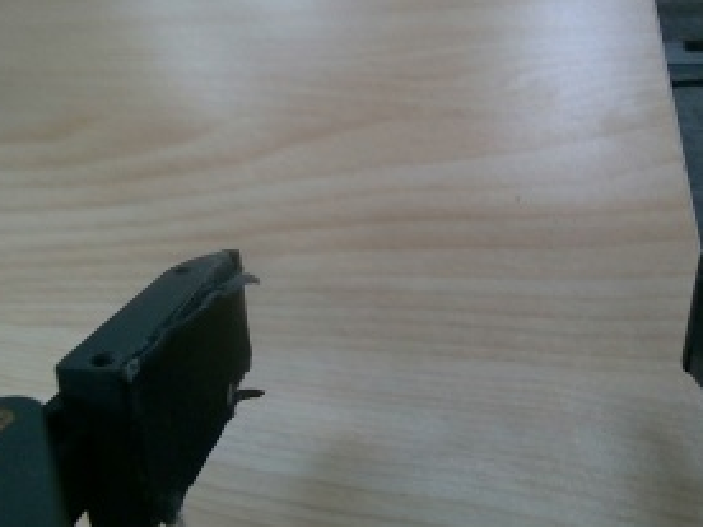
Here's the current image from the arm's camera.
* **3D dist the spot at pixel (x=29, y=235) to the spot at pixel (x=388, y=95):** 120 millimetres
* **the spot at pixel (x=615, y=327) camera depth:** 120 millimetres
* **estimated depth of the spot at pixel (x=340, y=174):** 168 millimetres
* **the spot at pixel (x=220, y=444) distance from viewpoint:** 124 millimetres
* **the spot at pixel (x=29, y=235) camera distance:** 180 millimetres
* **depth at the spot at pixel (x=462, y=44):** 197 millimetres
